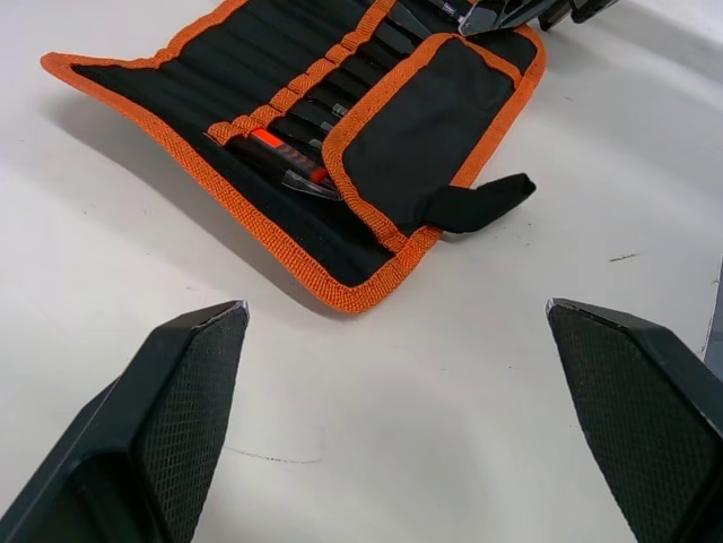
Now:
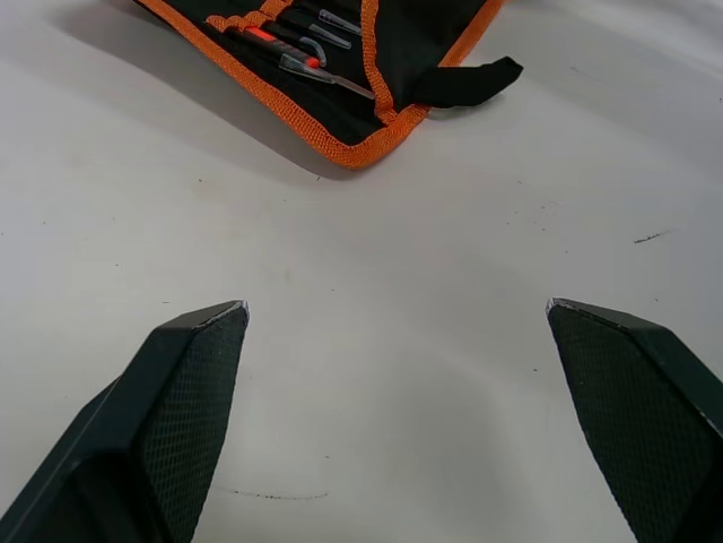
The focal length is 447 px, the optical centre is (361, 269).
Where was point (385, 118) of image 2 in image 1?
moved
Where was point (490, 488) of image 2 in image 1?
[445, 477]
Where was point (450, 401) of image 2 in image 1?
[420, 398]
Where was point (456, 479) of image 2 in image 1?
[417, 467]
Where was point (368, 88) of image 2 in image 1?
moved
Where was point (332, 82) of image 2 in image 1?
moved
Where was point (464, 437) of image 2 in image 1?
[429, 431]
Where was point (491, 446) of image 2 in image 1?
[452, 441]
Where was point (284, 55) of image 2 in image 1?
moved
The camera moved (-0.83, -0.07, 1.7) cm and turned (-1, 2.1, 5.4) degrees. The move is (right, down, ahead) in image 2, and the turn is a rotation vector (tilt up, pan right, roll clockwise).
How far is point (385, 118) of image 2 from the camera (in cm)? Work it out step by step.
In image 1: it moved, so can't triangulate
Depth ≈ 18.2 cm
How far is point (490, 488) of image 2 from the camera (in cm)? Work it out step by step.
In image 1: (445, 477)
Lens distortion: small
Without the rotation = (445, 477) rotated by (1, -2.1, -5.4) degrees = (446, 458)
Parallax in x = 446 - 490 = -44 px
Pixels from centre = 446 - 361 = 85 px
Depth = (focal length · move right - pixels from centre · move ahead) / parallax = (447 · (-0.83) - 85 · 1.7) / (-44) = (-371.01 - 144.5) / (-44) = -515.51 / (-44) = 11.7 cm
